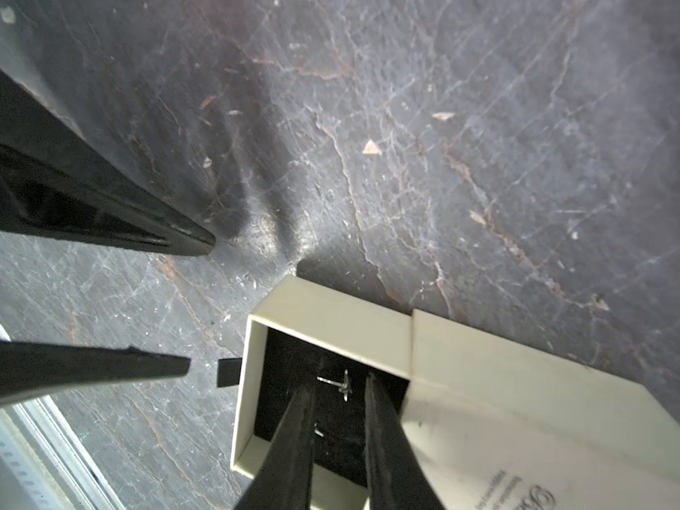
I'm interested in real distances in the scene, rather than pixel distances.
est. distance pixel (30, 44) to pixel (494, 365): 8.7 in
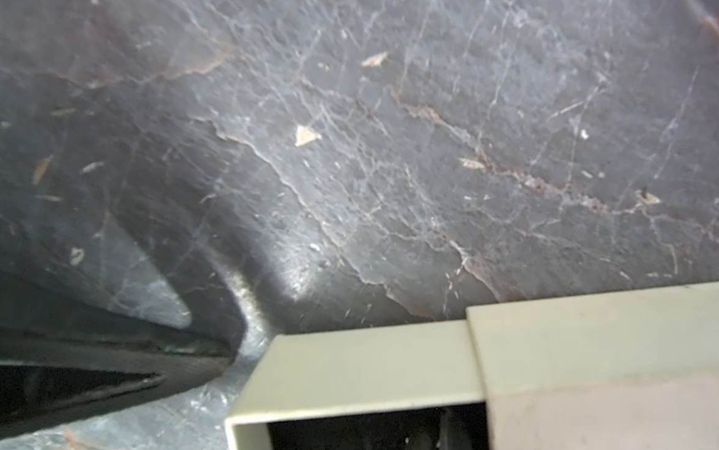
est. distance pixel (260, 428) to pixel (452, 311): 2.2 in
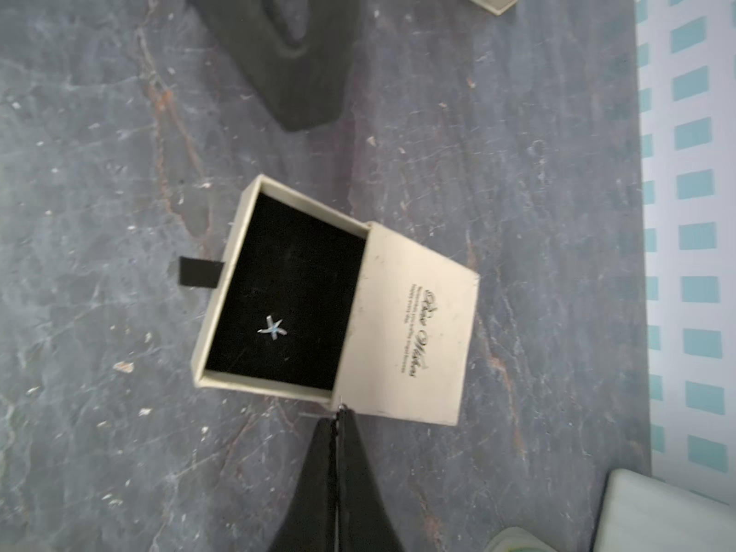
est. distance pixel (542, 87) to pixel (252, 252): 12.5 in
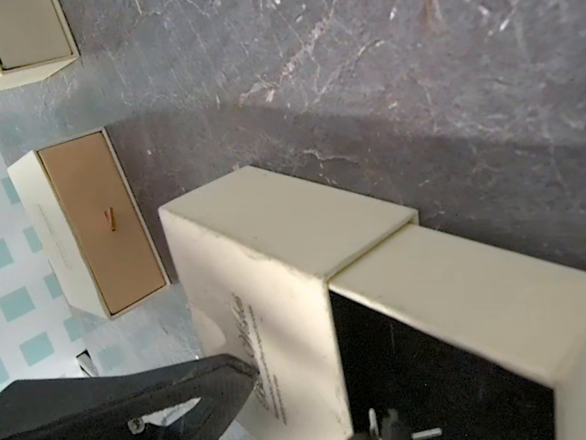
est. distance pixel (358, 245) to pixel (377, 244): 0.2 in
